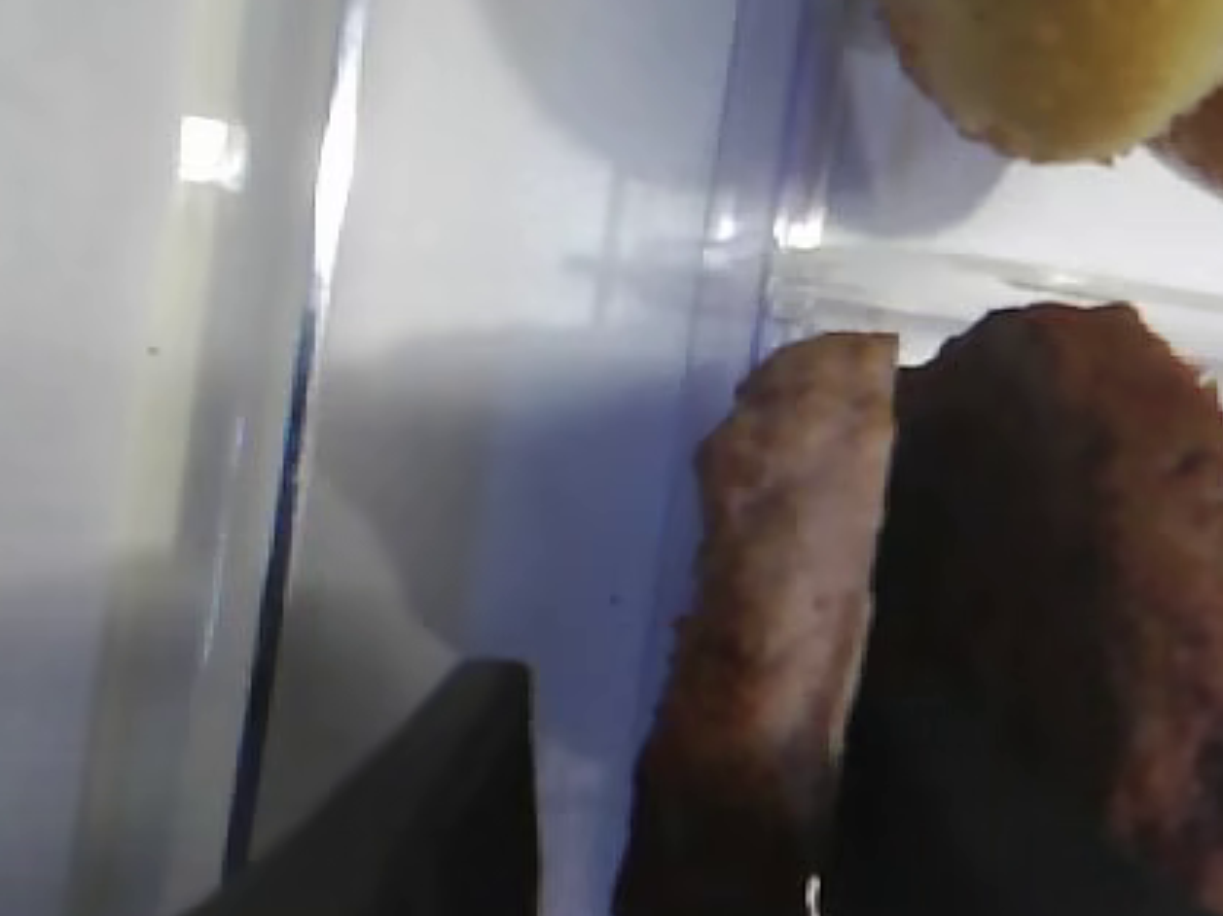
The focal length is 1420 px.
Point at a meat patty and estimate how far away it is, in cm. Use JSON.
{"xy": [734, 786], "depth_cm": 10.6}
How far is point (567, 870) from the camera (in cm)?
19.8
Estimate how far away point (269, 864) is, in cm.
8.4
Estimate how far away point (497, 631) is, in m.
0.193
